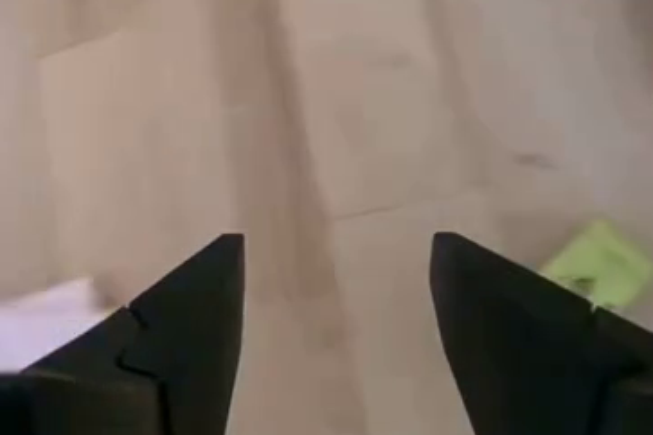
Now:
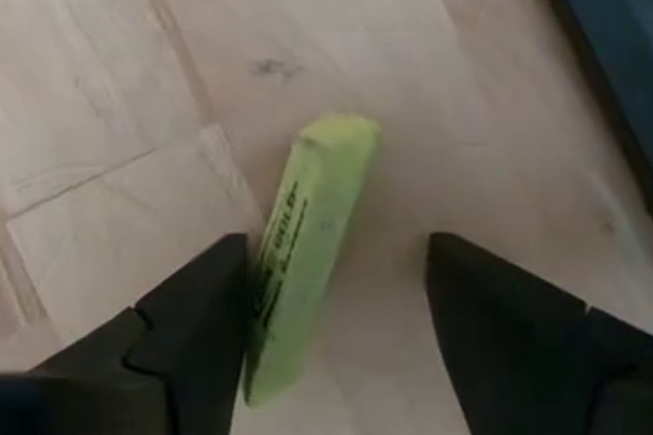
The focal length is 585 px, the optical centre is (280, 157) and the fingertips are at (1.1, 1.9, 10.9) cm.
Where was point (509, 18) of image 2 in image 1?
out of view
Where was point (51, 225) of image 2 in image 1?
[357, 229]
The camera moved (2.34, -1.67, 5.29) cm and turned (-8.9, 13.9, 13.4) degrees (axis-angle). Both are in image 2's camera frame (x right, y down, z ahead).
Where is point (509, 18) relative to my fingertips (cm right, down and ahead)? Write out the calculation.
Match in image 1: out of view, so can't triangulate
Depth by eye ≈ 9.1 cm
Right of the camera = (x - centre x) × depth / focal length = (509 - 280) × 9.1 / 585 = 3.6 cm
Down from the camera = (y - centre y) × depth / focal length = (18 - 157) × 9.1 / 585 = -2.2 cm
From the fingertips = (right, down, depth) - fingertips = (3.6, -2.2, 9.1) - (1.1, 1.9, 10.9) = (2.5, -4.1, -1.8) cm
Between the fingers? no
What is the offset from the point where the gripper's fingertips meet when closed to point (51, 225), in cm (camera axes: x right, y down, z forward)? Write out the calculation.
Match in image 1: (357, 229)
Lens distortion: small
Without the rotation = (357, 229) rotated by (8.9, -13.9, -13.4) degrees = (219, 135)
Shift in x = 219 - 51 = 168 px
Pixels from centre = 219 - 280 = -61 px
Depth = (focal length × move right - pixels from centre × move ahead) / shift = (585 × 2.34 - (-61) × 5.29) / 168 = (1368.9 - (-322.69)) / 168 = 1691.59 / 168 = 10.1 cm
Right of the camera = (x - centre x) × depth / focal length = (51 - 280) × 10.1 / 585 = -4.0 cm
Down from the camera = (y - centre y) × depth / focal length = (225 - 157) × 10.1 / 585 = 1.2 cm
From the fingertips = (right, down, depth) - fingertips = (-4.0, 1.2, 10.1) - (1.1, 1.9, 10.9) = (-5.1, -0.7, -0.8) cm
Between the fingers? no
